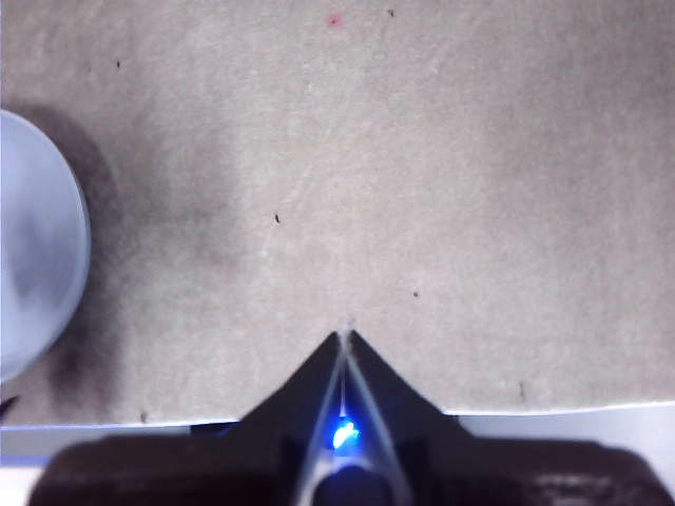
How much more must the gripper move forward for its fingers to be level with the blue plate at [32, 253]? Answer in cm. Close to 21.0 cm.
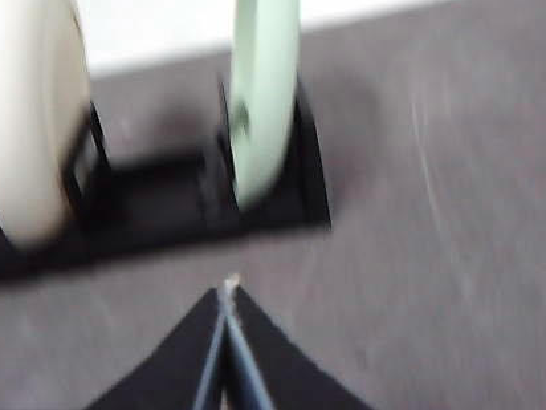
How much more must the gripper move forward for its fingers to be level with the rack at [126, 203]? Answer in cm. Close to 32.3 cm.
